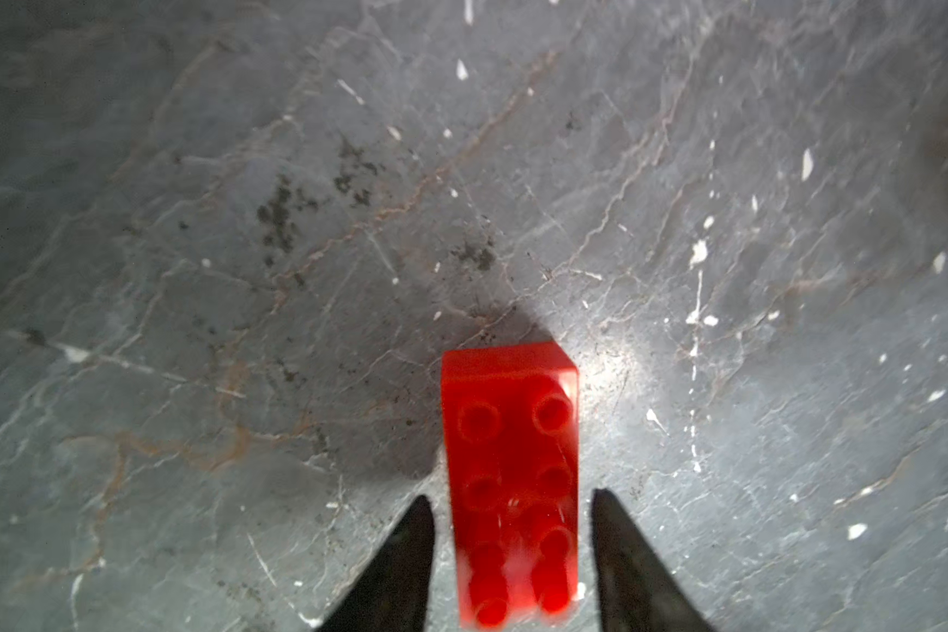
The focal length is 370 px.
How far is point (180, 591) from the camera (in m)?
0.100
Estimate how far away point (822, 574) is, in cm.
14.4
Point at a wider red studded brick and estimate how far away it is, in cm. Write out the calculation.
Pixel: (509, 573)
Edge pixels: (450, 493), (577, 482)
Size in pixels = √((577 - 450)² + (493 - 482)²) = 127 px
Real size ≈ 2.8 cm
Distance = focal length × real size / size in pixels = 370 × 2.8 / 127 = 8.2 cm
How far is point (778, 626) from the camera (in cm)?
14.7
